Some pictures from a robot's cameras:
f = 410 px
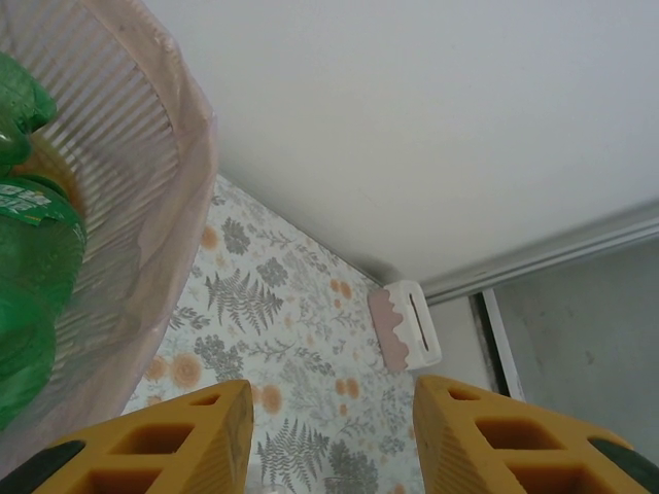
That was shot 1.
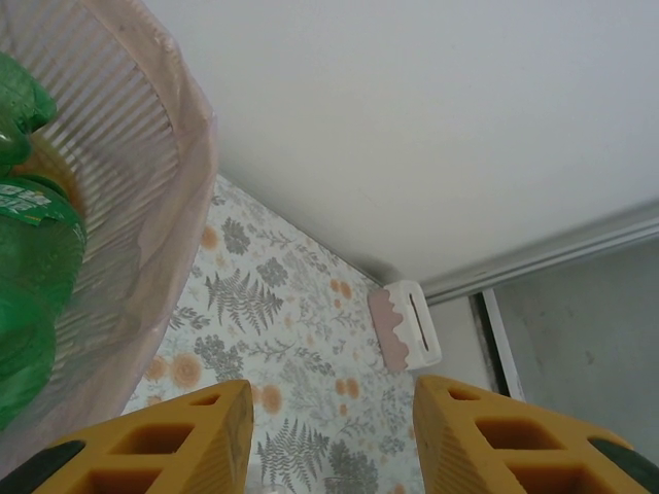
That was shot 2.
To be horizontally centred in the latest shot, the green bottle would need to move right.
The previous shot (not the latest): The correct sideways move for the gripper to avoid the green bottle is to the right.
